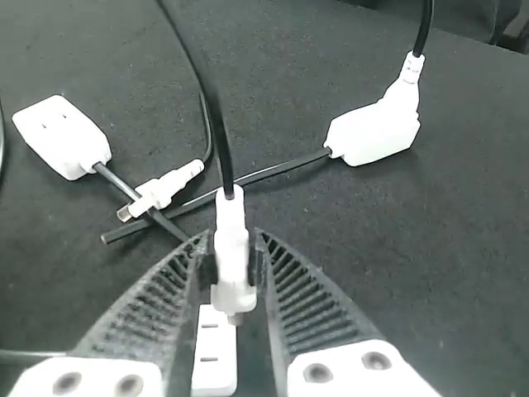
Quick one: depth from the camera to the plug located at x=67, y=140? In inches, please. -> The plug located at x=67, y=140 appears at a camera distance of 7.7 inches.
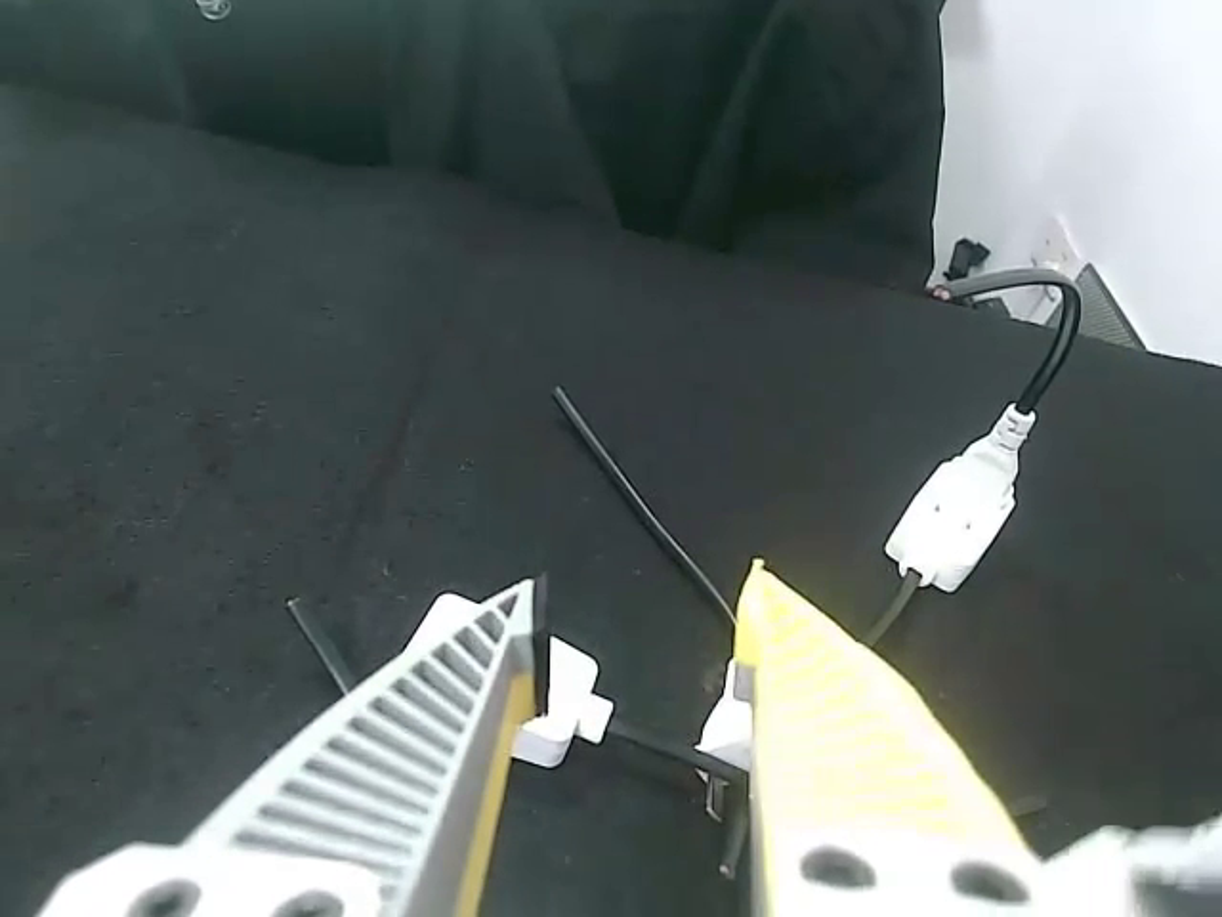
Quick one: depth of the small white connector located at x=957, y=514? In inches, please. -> The small white connector located at x=957, y=514 appears at a camera distance of 11.9 inches.
